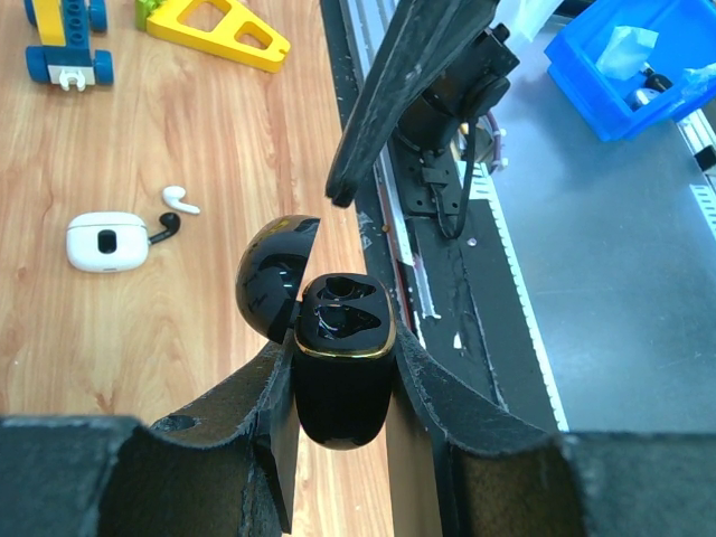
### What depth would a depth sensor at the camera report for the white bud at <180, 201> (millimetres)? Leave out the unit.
389

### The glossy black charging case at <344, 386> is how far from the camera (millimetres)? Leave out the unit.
98

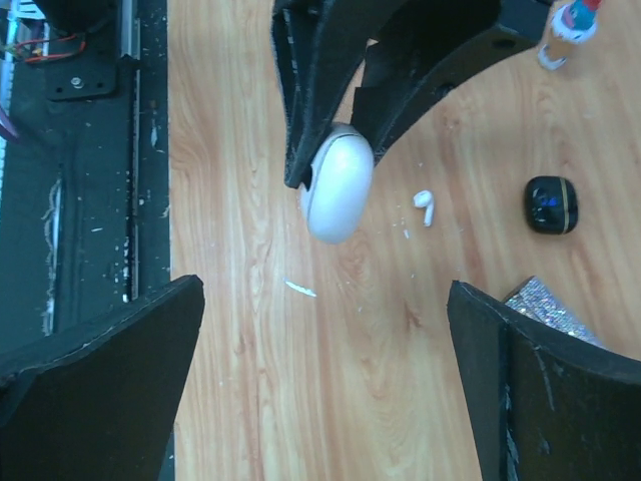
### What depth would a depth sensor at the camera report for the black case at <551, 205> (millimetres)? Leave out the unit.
361

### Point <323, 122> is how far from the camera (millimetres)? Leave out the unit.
178

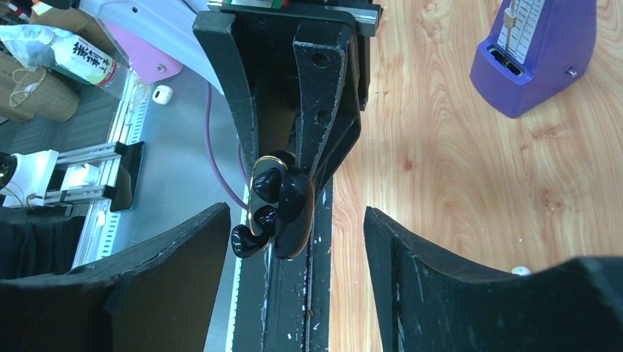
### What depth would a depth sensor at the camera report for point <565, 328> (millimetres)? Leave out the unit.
37

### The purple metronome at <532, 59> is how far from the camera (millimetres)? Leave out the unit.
341

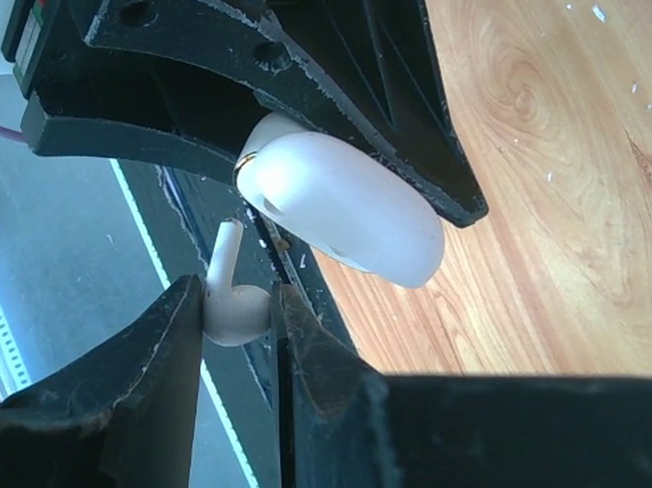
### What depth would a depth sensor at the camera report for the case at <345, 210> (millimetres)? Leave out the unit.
134

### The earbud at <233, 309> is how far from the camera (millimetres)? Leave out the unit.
138

